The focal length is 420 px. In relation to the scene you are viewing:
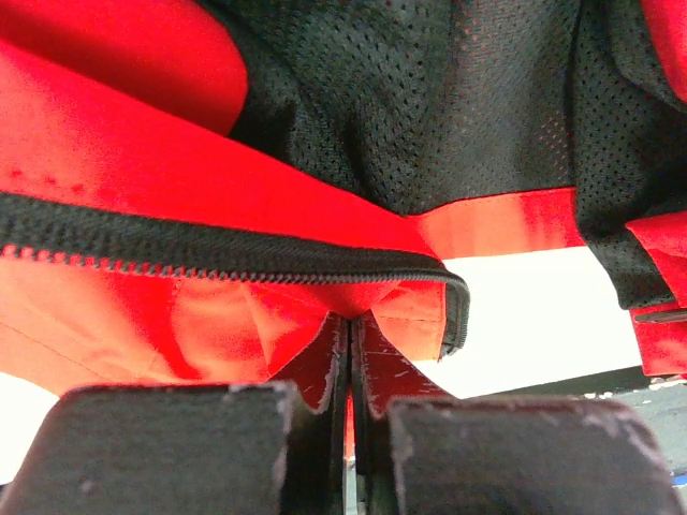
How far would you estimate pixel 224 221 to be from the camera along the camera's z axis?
3.34 inches

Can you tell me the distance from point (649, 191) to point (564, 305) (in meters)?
0.052

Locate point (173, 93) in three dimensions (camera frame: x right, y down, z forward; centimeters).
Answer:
(-4.0, -3.7, 9.4)

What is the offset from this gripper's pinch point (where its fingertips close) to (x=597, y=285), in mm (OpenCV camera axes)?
(91, -9, 5)

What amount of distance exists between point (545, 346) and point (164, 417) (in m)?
0.163

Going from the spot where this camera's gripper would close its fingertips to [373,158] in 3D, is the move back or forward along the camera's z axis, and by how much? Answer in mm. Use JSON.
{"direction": "back", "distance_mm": 33}

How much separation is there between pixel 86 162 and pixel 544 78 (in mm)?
111

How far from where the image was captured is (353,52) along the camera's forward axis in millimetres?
98

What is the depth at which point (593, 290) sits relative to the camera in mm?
155

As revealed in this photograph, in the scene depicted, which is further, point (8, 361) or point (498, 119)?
point (8, 361)

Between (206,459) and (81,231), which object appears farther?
(81,231)

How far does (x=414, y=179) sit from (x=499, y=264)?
5.0 centimetres

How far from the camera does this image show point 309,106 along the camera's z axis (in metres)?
0.112

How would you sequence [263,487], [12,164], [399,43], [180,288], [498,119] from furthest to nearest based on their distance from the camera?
[180,288] > [498,119] > [399,43] > [12,164] > [263,487]

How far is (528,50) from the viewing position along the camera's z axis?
0.105m

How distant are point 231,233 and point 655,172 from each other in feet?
0.385

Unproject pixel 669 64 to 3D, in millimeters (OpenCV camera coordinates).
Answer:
(74, -44, 95)

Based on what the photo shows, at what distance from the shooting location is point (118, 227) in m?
0.073

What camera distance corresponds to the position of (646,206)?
12.4 centimetres

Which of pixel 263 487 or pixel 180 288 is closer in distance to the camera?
pixel 263 487

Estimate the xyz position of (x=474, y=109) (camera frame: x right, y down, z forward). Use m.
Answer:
(0.034, -0.040, 0.111)

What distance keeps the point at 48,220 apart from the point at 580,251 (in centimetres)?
15.4

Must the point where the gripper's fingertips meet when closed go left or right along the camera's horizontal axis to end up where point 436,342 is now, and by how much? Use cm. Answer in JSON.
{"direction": "right", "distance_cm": 3.2}

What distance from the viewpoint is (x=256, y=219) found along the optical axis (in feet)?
0.294

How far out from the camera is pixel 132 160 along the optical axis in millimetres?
76

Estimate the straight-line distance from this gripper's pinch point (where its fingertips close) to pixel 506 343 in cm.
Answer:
6.3

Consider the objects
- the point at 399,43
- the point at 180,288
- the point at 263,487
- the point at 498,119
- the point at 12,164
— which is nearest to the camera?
the point at 263,487
